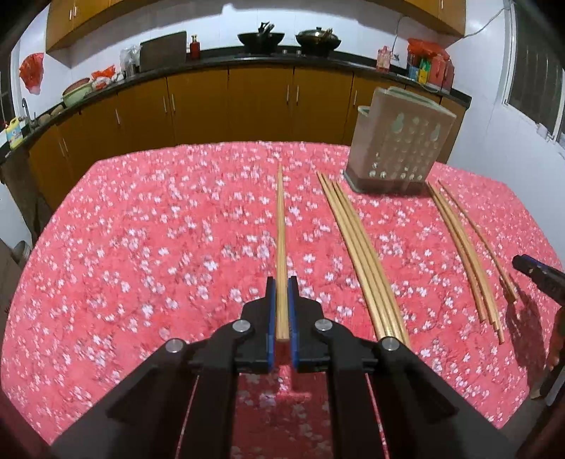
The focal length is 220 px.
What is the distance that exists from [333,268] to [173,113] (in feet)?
4.532

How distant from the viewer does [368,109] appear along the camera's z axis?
22.7cm

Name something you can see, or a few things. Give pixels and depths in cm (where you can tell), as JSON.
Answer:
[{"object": "single wooden chopstick", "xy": [281, 244]}, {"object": "beige perforated utensil holder", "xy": [397, 139], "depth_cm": 22.1}, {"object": "red flowered tablecloth", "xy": [148, 247], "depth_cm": 19.8}]

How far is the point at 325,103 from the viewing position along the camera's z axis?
1186mm

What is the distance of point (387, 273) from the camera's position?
0.194 meters

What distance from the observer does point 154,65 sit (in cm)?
113.1

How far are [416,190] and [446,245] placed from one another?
10.7 cm

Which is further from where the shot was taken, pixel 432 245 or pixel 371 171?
pixel 371 171

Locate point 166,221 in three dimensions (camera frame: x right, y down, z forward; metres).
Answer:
(-0.132, -0.010, 0.225)

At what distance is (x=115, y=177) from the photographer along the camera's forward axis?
288 mm

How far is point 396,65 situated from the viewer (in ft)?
4.455

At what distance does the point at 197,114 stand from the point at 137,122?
42.9cm

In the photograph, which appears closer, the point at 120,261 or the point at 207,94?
the point at 120,261

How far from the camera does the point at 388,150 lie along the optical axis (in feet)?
0.766

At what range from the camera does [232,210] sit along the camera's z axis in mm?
243

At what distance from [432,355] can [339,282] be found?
11.6cm

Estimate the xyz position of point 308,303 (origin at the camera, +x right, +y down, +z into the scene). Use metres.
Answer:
(0.012, 0.032, 0.091)

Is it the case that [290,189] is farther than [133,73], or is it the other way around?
[133,73]
